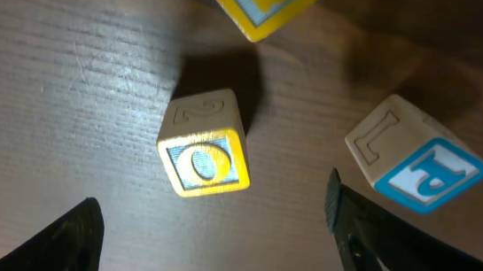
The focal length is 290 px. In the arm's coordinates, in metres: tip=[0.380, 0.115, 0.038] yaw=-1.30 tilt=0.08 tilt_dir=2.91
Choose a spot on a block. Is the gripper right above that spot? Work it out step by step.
Block: at (421, 166)
Spot straight below the gripper: (208, 182)
Error right in the picture ≈ 0.075 m
Error up in the picture ≈ 0.010 m
Picture right, in the arm's axes = (cos(yaw), sin(yaw)) = (cos(-1.30), sin(-1.30)) = (0.267, -0.964)
Picture up, in the arm's axes = (-sin(yaw), cos(yaw)) = (0.964, 0.267)
Move = error right × picture right + error up × picture up = 0.075 × (0.267, -0.964) + 0.010 × (0.964, 0.267) = (0.030, -0.070) m
Goal = tip + move = (0.380, 0.115) + (0.030, -0.070) = (0.410, 0.045) m
Distance to move = √(0.030² + (-0.070)²) = 0.076 m
Lined up (within 0.02 m)? 0.076 ≥ 0.02, so no
